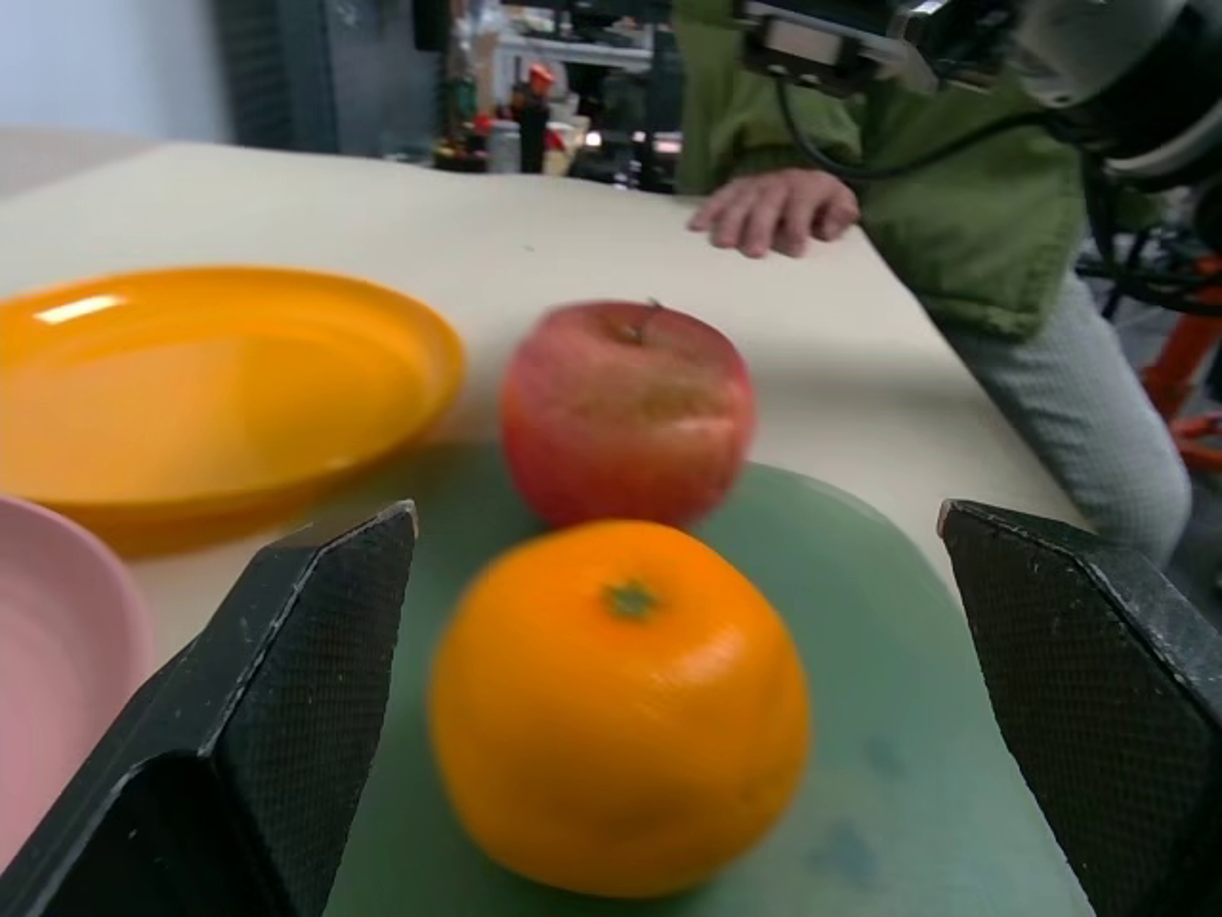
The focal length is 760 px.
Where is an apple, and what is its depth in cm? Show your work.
Pixel: (625, 396)
Edges: (501, 414), (753, 414)
Apparent size = 753 - 501 = 252 px
True size ≈ 7.2 cm
Depth = focal length * true size / apparent size = 760 * 7.2 / 252 = 21.7 cm
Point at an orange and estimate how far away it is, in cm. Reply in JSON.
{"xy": [621, 707], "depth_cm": 12.5}
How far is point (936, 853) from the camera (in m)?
0.166
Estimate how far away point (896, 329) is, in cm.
45.3
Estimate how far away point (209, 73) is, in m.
1.034
